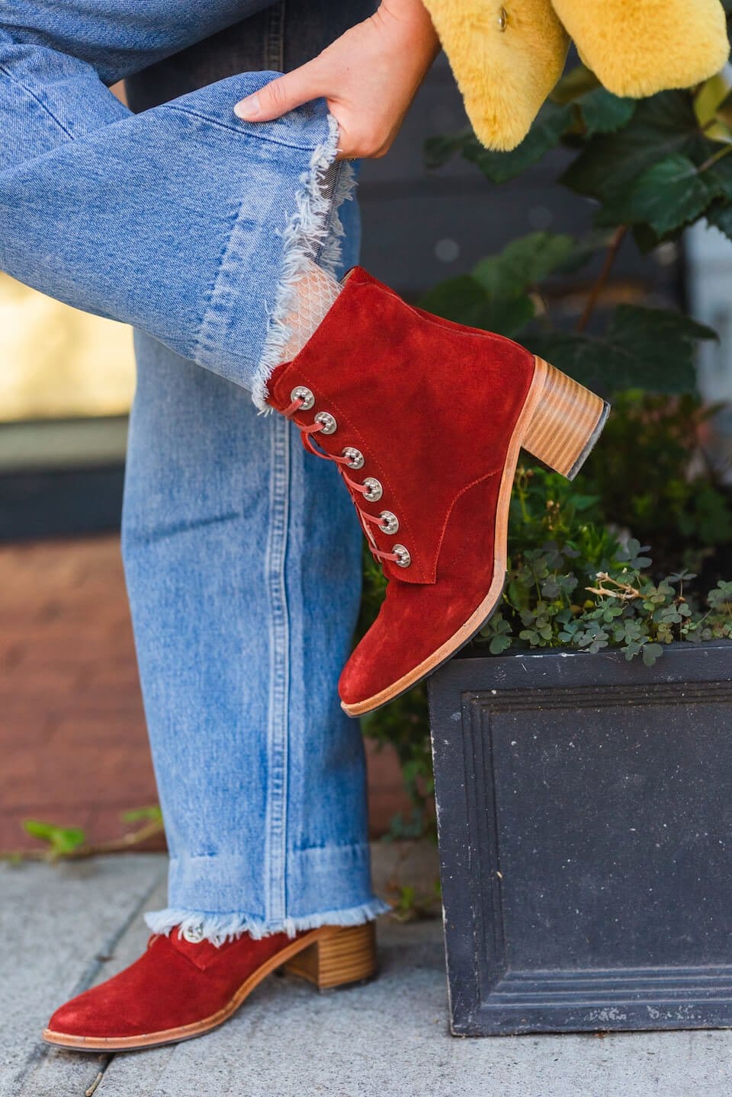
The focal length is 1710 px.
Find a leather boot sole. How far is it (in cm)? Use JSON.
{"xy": [552, 442], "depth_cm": 120.4}
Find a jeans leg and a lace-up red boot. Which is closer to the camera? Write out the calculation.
Jeans leg: pixel (246, 660), depth ≈ 131.9 cm
Lace-up red boot: pixel (428, 465), depth ≈ 118.6 cm
Compare the depths: 118.6 < 131.9
Closer: lace-up red boot
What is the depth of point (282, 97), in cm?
114.5
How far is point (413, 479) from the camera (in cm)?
118.5
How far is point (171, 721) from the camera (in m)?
1.329
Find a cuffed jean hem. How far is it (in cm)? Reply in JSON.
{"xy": [257, 925], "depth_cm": 129.1}
